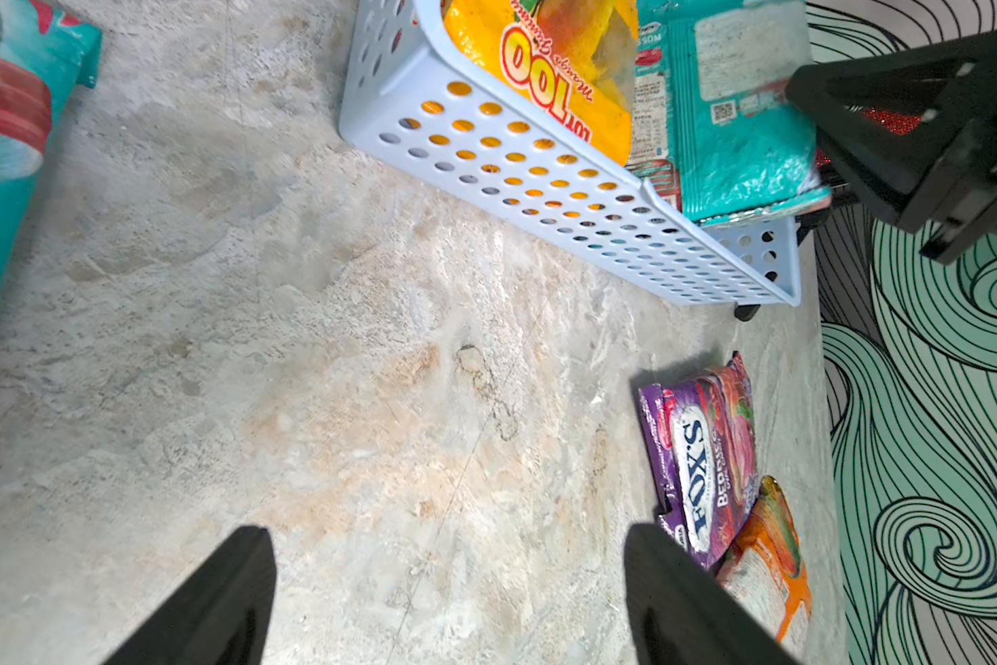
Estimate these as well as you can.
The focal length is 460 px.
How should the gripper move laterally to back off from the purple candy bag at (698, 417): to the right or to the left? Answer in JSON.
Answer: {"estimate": "left"}
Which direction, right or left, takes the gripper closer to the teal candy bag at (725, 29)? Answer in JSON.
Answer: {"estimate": "right"}
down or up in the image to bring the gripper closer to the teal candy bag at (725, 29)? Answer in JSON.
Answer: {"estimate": "up"}
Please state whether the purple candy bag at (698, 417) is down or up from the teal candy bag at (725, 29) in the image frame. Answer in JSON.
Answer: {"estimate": "down"}
